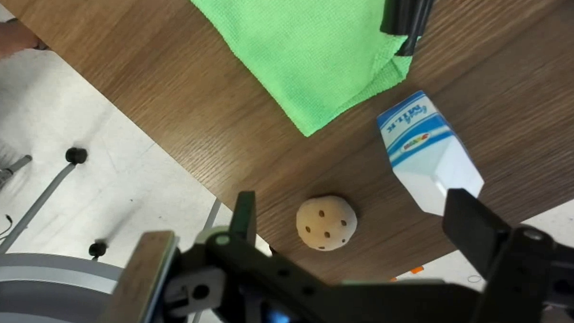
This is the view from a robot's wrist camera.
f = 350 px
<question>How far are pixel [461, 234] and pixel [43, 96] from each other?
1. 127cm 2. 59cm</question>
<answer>1</answer>
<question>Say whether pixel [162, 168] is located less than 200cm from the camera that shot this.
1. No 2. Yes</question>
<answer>2</answer>
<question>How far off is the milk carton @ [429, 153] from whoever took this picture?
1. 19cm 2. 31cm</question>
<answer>1</answer>
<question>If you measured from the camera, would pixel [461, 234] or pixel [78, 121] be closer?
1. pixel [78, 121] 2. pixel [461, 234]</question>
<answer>2</answer>
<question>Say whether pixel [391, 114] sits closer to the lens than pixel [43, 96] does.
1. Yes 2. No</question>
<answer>1</answer>
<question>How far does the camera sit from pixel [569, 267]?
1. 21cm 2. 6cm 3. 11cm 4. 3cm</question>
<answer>3</answer>
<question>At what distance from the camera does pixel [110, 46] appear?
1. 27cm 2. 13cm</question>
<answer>1</answer>
